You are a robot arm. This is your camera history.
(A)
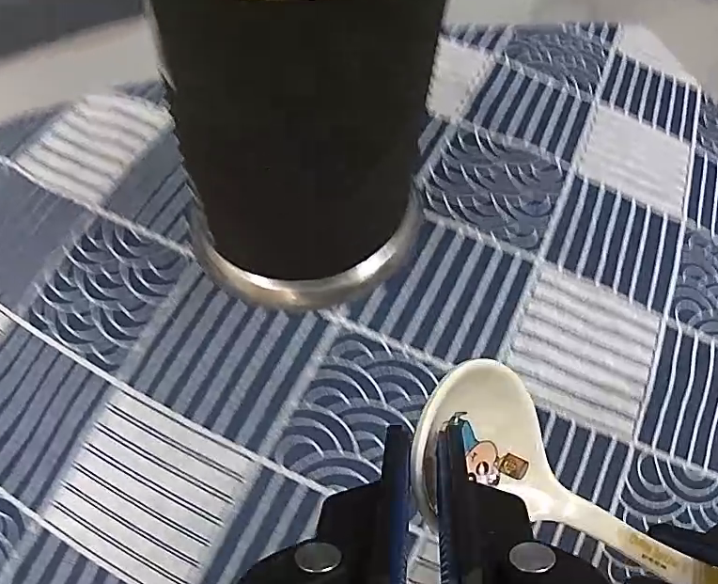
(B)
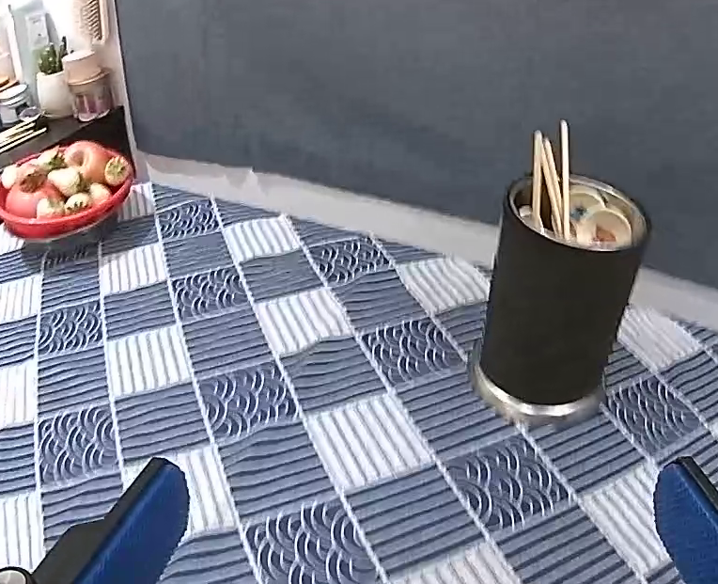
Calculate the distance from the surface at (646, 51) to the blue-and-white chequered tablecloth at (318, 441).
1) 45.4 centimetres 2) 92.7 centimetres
1)
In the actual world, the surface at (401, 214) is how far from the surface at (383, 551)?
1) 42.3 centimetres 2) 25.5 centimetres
1)
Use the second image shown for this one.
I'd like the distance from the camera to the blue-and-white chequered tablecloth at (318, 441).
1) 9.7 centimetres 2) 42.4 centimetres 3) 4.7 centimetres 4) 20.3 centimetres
2)
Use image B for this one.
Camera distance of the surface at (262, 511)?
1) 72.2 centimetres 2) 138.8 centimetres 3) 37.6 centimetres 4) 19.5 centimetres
3)
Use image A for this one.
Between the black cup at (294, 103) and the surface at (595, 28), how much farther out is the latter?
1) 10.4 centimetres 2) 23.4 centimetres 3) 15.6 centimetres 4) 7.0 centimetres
2)
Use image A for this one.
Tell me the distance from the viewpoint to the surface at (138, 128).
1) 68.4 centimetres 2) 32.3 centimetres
2)
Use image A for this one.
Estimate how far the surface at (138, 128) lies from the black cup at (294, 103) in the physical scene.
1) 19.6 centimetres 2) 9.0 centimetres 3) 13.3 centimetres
1)
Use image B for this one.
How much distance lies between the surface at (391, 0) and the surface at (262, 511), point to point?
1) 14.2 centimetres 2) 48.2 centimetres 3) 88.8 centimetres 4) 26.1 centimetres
2)
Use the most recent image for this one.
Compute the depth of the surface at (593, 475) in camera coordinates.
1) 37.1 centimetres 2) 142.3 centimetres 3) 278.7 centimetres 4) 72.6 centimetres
1)
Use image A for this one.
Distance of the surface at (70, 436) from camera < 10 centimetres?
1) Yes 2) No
2)
